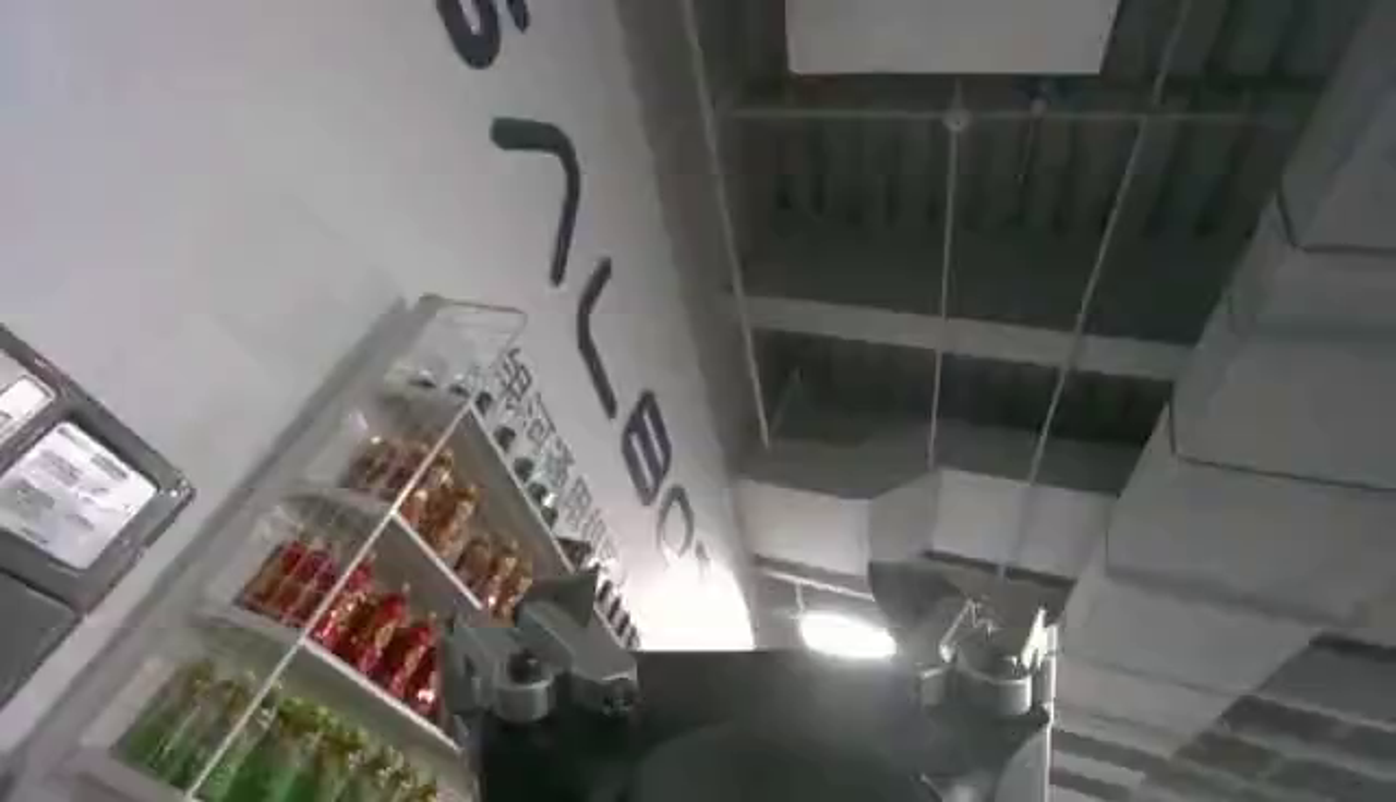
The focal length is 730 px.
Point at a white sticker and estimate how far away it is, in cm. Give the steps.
Pixel: (75, 493)
Endpoints: (22, 455), (111, 538)
Size in pixels = sqrt((111 - 22)^2 + (538 - 455)^2) = 122 px
Real size ≈ 9.9 cm
Depth = focal length * real size / size in pixels = 730 * 9.9 / 122 = 59.2 cm
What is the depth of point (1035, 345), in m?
3.736
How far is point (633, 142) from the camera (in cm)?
307.2
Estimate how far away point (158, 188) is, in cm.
138.1
